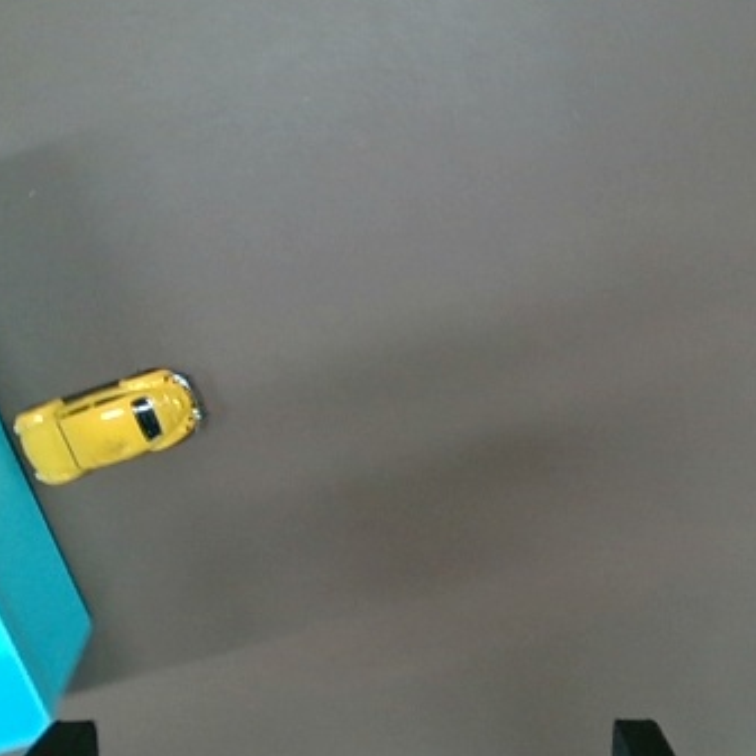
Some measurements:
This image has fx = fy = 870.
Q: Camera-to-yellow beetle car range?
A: about 49.8 centimetres
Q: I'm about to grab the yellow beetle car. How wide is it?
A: about 4.3 centimetres
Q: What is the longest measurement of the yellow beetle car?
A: about 10.7 centimetres
